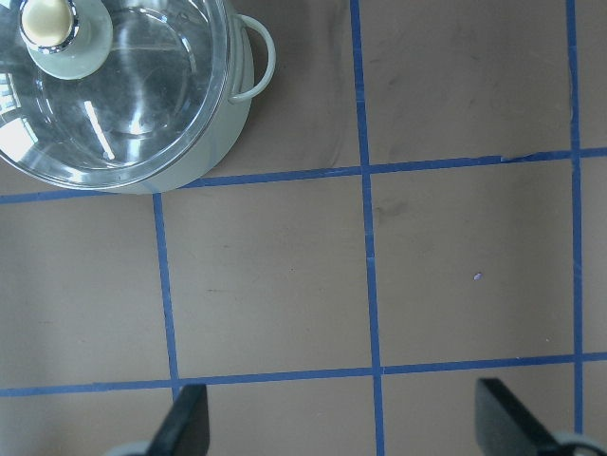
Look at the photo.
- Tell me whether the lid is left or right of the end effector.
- left
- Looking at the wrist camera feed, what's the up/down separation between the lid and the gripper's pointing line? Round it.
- 0.17 m up
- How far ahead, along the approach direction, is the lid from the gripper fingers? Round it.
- 0.28 m
